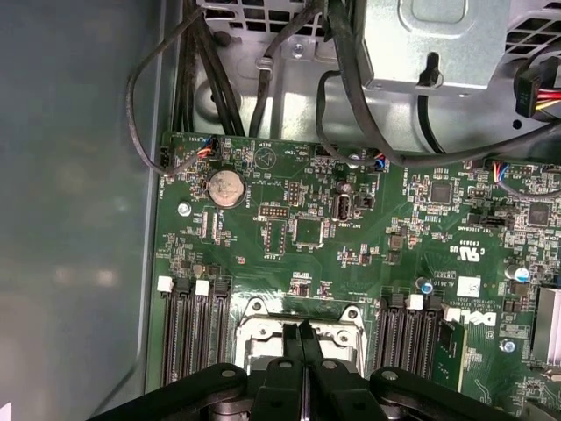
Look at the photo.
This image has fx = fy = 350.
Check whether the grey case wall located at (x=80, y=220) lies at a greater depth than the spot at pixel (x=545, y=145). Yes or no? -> no
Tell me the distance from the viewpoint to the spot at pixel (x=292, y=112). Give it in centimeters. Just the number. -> 21.3
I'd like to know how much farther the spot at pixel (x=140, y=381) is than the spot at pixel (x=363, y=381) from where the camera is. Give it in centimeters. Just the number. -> 9.9
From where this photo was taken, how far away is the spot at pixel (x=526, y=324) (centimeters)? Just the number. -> 20.3
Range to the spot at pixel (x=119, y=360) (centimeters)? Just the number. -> 17.5
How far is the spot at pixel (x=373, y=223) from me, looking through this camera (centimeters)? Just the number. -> 20.1
